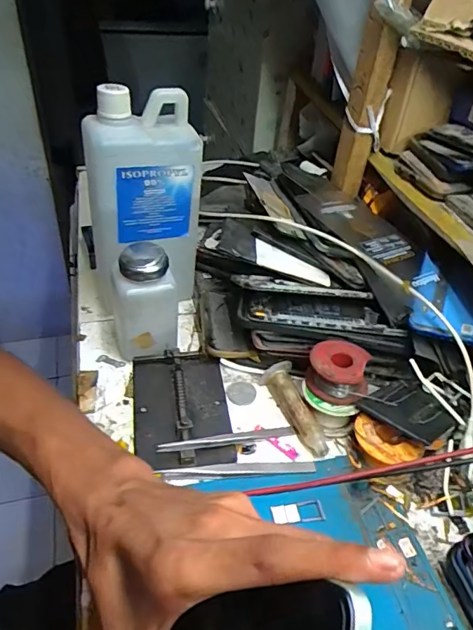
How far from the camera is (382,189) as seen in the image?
0.527 m

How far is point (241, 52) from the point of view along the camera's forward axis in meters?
0.830

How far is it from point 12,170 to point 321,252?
123.3 centimetres

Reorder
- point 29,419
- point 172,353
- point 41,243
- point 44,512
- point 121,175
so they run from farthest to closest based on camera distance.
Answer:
point 41,243 > point 44,512 > point 172,353 > point 121,175 > point 29,419

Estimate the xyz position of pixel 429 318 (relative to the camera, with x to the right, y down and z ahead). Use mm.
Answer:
(164, 3, 396)

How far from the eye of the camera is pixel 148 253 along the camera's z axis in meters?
0.404

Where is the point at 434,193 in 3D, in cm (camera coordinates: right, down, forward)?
(17.9, -10.9, 42.1)

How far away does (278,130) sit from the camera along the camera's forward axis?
2.472 ft

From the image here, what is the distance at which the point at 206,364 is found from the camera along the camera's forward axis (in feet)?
1.463

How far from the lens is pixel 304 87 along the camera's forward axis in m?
0.681

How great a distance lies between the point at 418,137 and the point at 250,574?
0.433 meters

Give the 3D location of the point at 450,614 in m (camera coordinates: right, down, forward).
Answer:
(0.138, 0.194, 0.303)

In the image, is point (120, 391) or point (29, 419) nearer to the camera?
point (29, 419)

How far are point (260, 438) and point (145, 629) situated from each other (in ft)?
0.665

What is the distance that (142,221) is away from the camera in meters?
0.432

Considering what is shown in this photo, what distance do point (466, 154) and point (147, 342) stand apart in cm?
32.6

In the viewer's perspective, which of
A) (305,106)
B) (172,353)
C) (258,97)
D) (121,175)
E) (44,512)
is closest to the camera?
(121,175)

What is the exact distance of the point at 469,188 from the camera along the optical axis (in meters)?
0.414

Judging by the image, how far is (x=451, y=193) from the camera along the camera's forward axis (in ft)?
1.362

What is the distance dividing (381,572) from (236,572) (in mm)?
51

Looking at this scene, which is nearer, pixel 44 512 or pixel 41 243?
pixel 44 512

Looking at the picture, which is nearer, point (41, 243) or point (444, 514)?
point (444, 514)

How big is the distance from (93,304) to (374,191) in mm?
331
